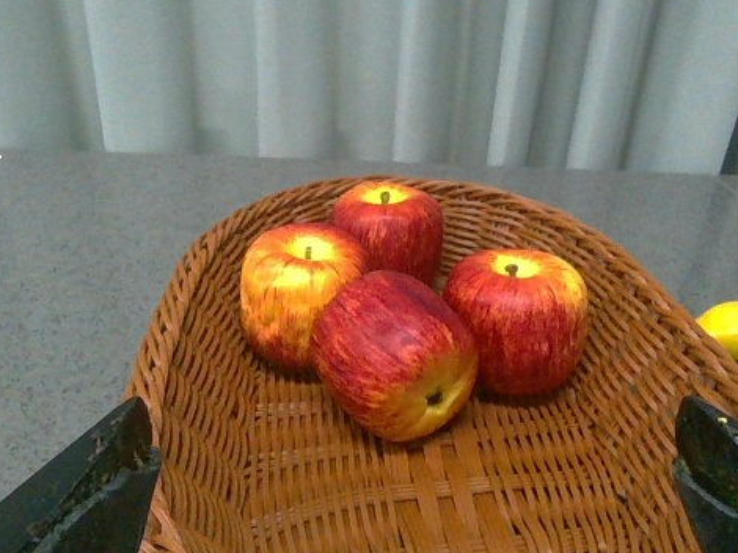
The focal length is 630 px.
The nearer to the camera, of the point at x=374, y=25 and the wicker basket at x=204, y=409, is the wicker basket at x=204, y=409.
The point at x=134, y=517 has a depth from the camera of 0.089 metres.
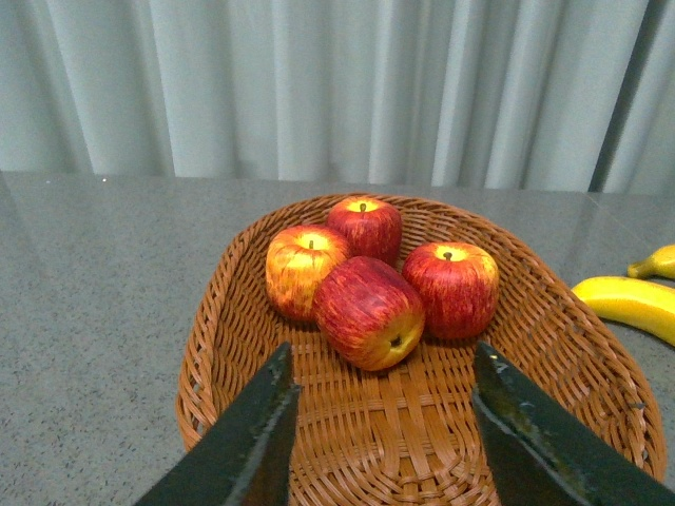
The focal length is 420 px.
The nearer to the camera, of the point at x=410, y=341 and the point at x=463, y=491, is the point at x=463, y=491.
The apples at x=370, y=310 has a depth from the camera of 0.255 metres.
